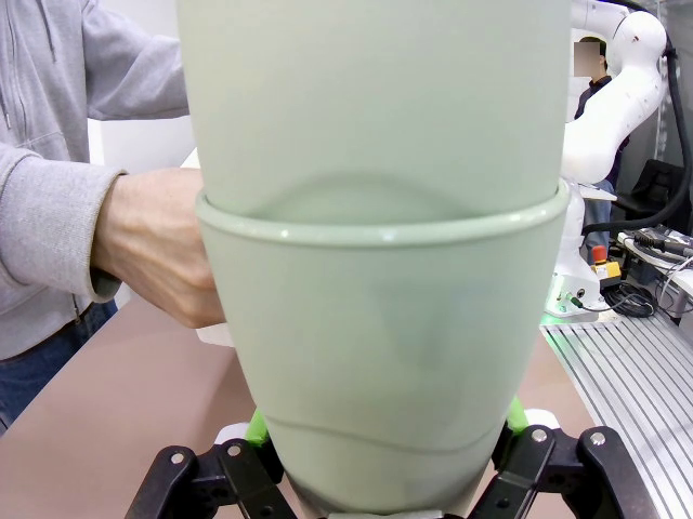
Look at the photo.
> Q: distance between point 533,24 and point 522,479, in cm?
9.0
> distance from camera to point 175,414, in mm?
345
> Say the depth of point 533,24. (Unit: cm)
4.5
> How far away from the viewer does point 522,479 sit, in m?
0.075
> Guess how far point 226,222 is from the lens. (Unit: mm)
63
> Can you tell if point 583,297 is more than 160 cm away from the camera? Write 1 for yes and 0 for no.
0
